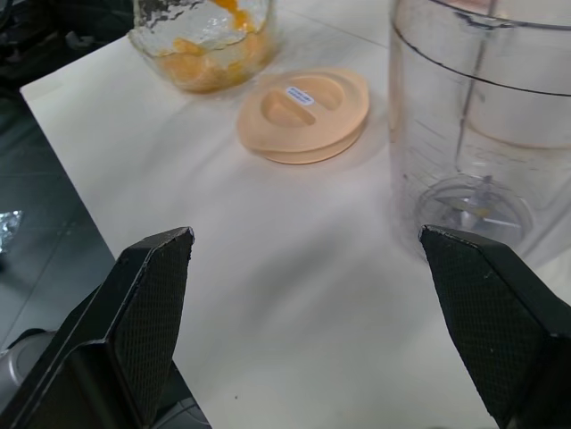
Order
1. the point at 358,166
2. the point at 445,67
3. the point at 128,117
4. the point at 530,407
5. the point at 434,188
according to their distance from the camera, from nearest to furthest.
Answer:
1. the point at 530,407
2. the point at 445,67
3. the point at 434,188
4. the point at 358,166
5. the point at 128,117

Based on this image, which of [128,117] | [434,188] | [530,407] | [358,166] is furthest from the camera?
[128,117]

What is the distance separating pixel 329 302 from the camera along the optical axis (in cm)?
23.8

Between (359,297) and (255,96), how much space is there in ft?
0.764

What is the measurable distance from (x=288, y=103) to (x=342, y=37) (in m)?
0.169

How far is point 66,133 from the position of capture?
0.426 metres

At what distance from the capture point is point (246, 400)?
0.213 metres

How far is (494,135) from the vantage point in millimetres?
129

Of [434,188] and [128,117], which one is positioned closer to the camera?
[434,188]

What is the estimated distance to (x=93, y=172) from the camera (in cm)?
37.1

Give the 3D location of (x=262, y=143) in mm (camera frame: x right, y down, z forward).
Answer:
(-18, -67, 328)

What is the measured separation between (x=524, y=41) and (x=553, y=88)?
0.71 inches

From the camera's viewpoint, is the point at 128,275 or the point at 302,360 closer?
the point at 128,275

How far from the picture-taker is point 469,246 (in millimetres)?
77

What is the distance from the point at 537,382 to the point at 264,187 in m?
0.267

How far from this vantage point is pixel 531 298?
6.2 centimetres

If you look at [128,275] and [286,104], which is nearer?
[128,275]

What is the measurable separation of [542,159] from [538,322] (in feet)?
0.323

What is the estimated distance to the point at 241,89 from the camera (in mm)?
415

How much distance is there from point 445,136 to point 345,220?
135mm

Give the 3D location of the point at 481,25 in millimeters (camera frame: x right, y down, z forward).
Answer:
(57, -54, 99)

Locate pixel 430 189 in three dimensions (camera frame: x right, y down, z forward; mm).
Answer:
(78, -13, 185)

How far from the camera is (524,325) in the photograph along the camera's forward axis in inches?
2.39
